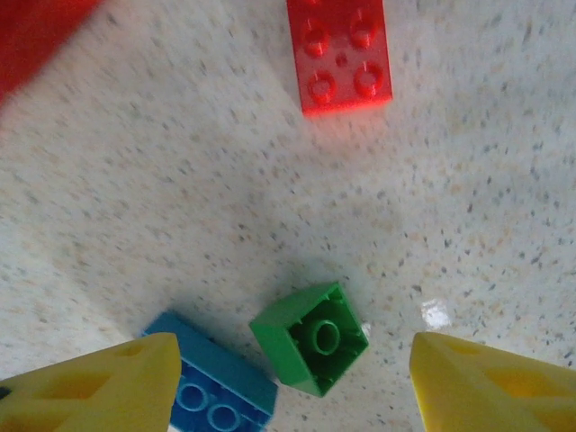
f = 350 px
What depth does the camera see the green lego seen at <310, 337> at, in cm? about 14 cm
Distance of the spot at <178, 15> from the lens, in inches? about 6 in
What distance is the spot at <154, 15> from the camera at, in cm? about 14 cm
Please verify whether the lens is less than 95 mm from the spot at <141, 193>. no
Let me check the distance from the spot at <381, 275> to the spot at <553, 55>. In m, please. about 0.11 m
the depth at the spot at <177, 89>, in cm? about 15 cm
